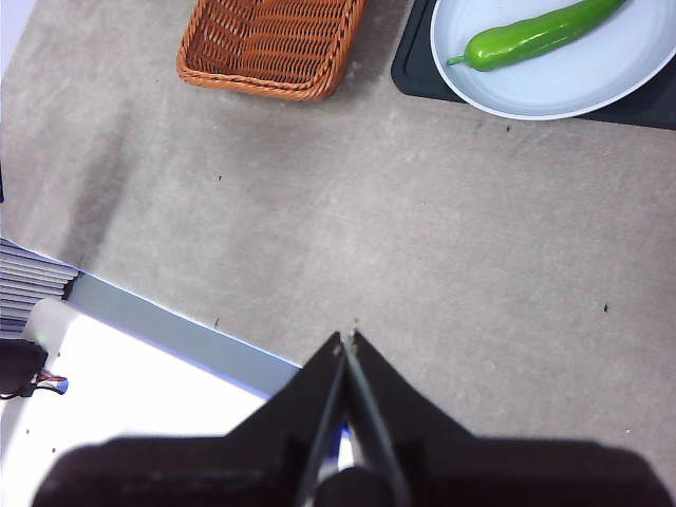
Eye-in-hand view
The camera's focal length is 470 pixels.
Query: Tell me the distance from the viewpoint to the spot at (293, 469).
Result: It's about 0.062 m away.
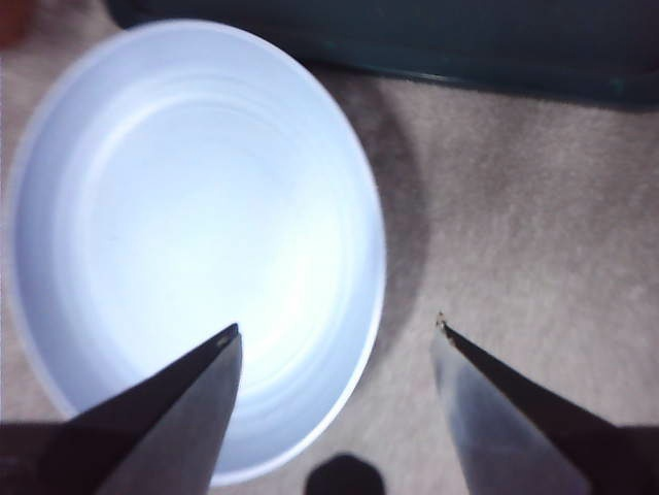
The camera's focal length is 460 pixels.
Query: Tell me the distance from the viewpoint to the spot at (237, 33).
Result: It's about 0.191 m away.
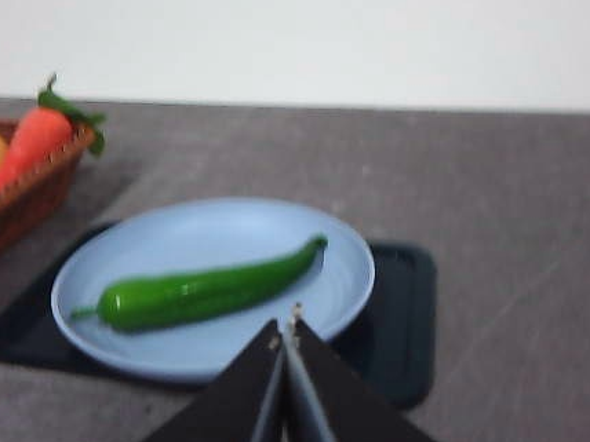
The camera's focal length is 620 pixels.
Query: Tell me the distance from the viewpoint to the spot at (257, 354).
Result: It's about 0.110 m away.
